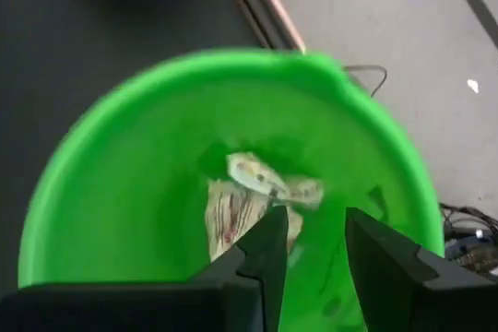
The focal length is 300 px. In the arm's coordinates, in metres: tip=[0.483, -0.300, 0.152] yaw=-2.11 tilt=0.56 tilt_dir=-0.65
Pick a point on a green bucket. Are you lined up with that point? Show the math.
Green bucket: pixel (220, 102)
Spot straight below the gripper: (292, 224)
Gap right in the picture ≈ -0.044 m
Gap up in the picture ≈ 0.059 m
Picture right, in the arm's axes = (cos(yaw), sin(yaw)) = (cos(-2.11), sin(-2.11)) = (-0.513, -0.858)
Picture up, in the arm's axes = (-sin(yaw), cos(yaw)) = (0.858, -0.513)
Move = gap right × picture right + gap up × picture up = -0.044 × (-0.513, -0.858) + 0.059 × (0.858, -0.513) = (0.073, 0.007) m
Target = tip + move = (0.483, -0.300) + (0.073, 0.007) = (0.556, -0.293) m
Length of the move = √(0.073² + 0.007²) = 0.073 m
Lined up (within 0.02 m)? 0.073 ≥ 0.02, so no
